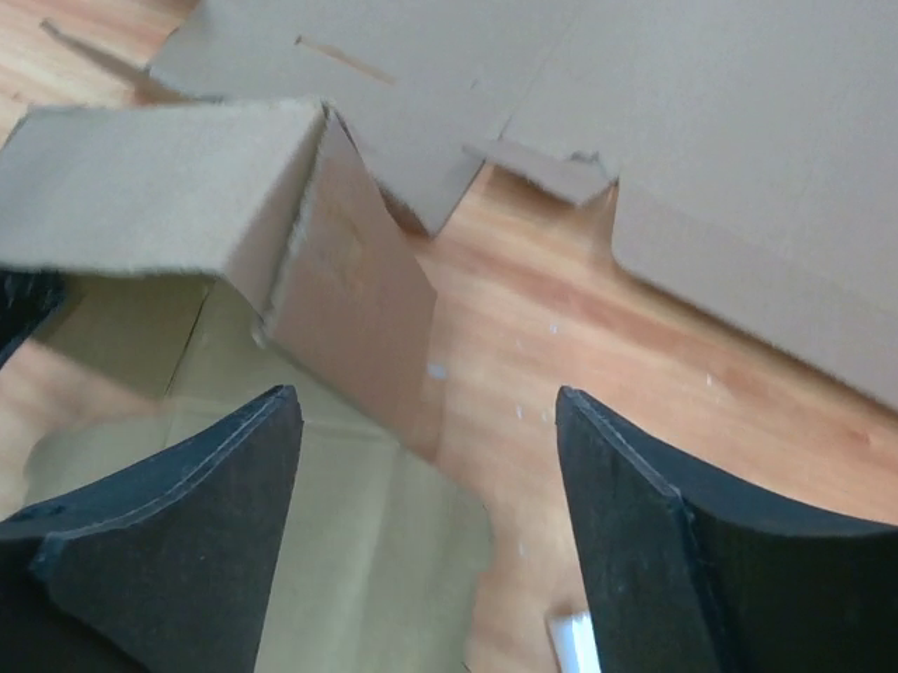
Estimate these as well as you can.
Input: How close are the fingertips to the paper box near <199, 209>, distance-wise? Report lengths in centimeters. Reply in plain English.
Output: 6.8 centimetres in a straight line.
